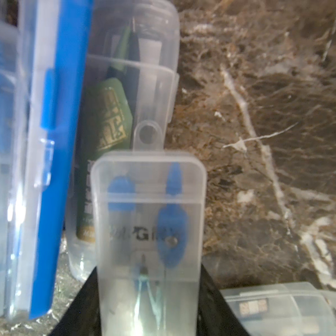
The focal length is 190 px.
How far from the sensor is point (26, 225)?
0.059 m

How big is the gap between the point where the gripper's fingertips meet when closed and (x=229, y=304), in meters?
0.051

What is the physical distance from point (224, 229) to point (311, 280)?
2.29 inches

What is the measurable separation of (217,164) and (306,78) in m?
0.053

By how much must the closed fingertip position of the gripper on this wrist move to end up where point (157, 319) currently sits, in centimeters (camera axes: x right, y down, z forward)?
(0.6, 0.6, -2.0)

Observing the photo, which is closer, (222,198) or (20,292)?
(20,292)

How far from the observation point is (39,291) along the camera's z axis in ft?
0.224

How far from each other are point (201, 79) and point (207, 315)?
0.295ft

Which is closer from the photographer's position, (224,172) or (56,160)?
(56,160)

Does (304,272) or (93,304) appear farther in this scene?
(304,272)

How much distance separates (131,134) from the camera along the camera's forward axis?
7.8 centimetres

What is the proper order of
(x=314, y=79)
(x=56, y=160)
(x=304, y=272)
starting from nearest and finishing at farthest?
(x=56, y=160)
(x=314, y=79)
(x=304, y=272)

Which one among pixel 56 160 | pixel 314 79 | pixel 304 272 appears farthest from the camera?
pixel 304 272

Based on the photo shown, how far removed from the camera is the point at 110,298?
2.84 inches

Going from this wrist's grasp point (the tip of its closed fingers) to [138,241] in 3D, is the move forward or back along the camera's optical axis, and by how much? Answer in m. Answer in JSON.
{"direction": "back", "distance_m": 0.025}

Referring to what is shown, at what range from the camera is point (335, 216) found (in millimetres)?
109

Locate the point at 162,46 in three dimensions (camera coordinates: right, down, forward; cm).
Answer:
(-0.3, -4.7, 7.8)

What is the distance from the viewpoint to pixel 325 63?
0.091 metres

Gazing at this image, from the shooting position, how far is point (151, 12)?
0.246ft

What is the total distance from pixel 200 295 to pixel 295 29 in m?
0.111

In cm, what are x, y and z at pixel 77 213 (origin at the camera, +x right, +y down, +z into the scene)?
(-4.4, 2.0, 8.6)

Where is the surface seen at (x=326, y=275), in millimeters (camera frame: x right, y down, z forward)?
(88, 56, 117)

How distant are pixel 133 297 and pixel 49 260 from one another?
1.37 inches

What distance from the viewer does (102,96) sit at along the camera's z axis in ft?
0.240

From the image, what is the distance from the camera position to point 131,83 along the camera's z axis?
7.6 centimetres

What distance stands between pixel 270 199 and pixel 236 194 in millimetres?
18

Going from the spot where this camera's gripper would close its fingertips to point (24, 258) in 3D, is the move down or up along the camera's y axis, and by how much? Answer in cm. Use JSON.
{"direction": "up", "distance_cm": 2.0}
